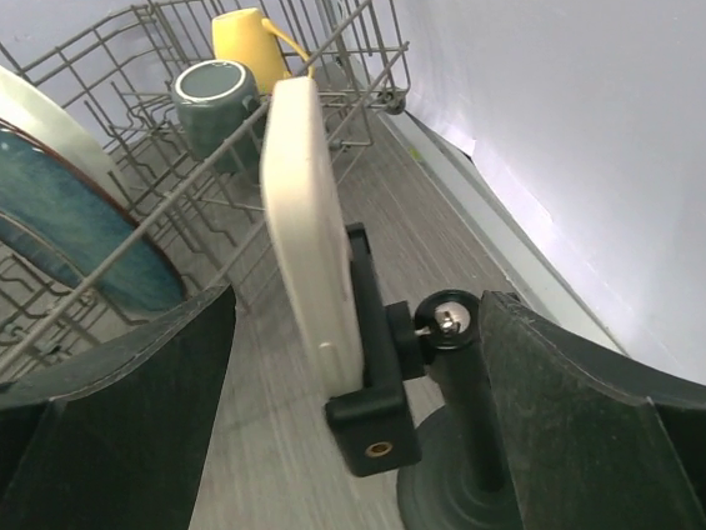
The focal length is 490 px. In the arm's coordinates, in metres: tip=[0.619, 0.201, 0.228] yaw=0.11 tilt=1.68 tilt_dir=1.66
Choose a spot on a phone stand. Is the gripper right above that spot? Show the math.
Phone stand: pixel (455, 484)
Going straight down, the gripper lands at: (355, 299)
Offset right in the picture ≈ 0.020 m
Offset up in the picture ≈ 0.012 m (measured in the arm's xy plane; from this camera angle, the point appears below the landing spot)
Picture right, in the arm's axes = (cos(yaw), sin(yaw)) = (cos(0.11), sin(0.11)) = (0.994, 0.110)
Picture up, in the arm's axes = (-sin(yaw), cos(yaw)) = (-0.110, 0.994)
Move = offset right · picture right + offset up · picture up = 0.020 · (0.994, 0.110) + 0.012 · (-0.110, 0.994) = (0.019, 0.014) m
Goal = tip + move = (0.619, 0.201) + (0.019, 0.014) = (0.638, 0.215) m
Length of the move = √(0.019² + 0.014²) = 0.024 m
Lined up (within 0.02 m)? 0.024 ≥ 0.02, so no
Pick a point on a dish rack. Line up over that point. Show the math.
Dish rack: pixel (169, 206)
Going straight down, the gripper lands at: (355, 299)
Offset right in the picture ≈ -0.126 m
Offset up in the picture ≈ 0.129 m
Picture right, in the arm's axes = (cos(yaw), sin(yaw)) = (cos(0.11), sin(0.11)) = (0.994, 0.110)
Picture up, in the arm's axes = (-sin(yaw), cos(yaw)) = (-0.110, 0.994)
Move = offset right · picture right + offset up · picture up = -0.126 · (0.994, 0.110) + 0.129 · (-0.110, 0.994) = (-0.139, 0.114) m
Goal = tip + move = (0.619, 0.201) + (-0.139, 0.114) = (0.480, 0.315) m
Length of the move = √((-0.139)² + 0.114²) = 0.180 m
Lined up to begin with (within 0.02 m)? 0.180 ≥ 0.02, so no
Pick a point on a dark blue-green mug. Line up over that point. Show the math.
Dark blue-green mug: pixel (214, 96)
Going straight down, the gripper lands at: (355, 299)
Offset right in the picture ≈ -0.161 m
Offset up in the picture ≈ 0.340 m
Picture right, in the arm's axes = (cos(yaw), sin(yaw)) = (cos(0.11), sin(0.11)) = (0.994, 0.110)
Picture up, in the arm's axes = (-sin(yaw), cos(yaw)) = (-0.110, 0.994)
Move = offset right · picture right + offset up · picture up = -0.161 · (0.994, 0.110) + 0.340 · (-0.110, 0.994) = (-0.197, 0.320) m
Goal = tip + move = (0.619, 0.201) + (-0.197, 0.320) = (0.422, 0.521) m
Length of the move = √((-0.197)² + 0.320²) = 0.376 m
Lined up to begin with (within 0.02 m)? 0.376 ≥ 0.02, so no
